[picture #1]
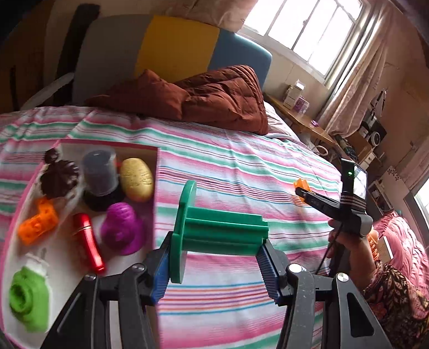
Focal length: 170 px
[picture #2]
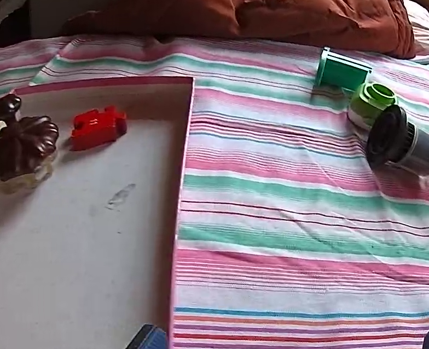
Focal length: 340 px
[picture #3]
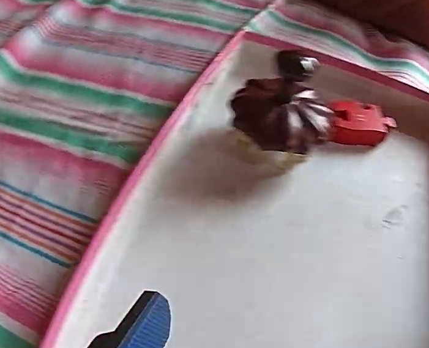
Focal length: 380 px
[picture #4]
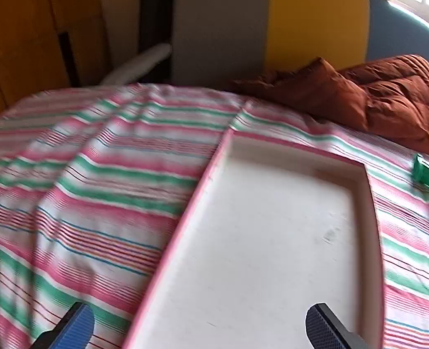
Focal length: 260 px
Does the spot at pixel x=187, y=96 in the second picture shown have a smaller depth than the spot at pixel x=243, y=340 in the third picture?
no

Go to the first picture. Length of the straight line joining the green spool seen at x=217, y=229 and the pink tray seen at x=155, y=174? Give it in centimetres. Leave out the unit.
15

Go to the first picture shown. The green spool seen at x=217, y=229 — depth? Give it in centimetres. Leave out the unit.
10

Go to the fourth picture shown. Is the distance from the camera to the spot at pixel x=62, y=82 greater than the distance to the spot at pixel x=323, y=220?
yes

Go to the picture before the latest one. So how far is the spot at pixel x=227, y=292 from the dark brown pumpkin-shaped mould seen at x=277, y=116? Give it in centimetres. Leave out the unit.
10

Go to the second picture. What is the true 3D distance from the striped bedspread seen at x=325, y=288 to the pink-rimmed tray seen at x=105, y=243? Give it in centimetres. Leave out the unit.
14

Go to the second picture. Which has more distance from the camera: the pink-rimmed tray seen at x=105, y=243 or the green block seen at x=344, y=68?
green block

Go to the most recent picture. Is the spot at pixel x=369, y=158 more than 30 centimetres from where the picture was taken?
yes

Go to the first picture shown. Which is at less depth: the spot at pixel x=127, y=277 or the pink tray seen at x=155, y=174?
spot at pixel x=127, y=277

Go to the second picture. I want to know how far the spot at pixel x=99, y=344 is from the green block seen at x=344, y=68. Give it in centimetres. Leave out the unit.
35

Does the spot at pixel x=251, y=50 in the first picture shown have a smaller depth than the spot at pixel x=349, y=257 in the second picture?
no

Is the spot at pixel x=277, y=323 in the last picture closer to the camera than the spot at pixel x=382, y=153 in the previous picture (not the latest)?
yes

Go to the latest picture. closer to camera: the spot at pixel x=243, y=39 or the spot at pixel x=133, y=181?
spot at pixel x=133, y=181

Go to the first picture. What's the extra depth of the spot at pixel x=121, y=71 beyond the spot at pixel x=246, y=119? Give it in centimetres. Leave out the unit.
20

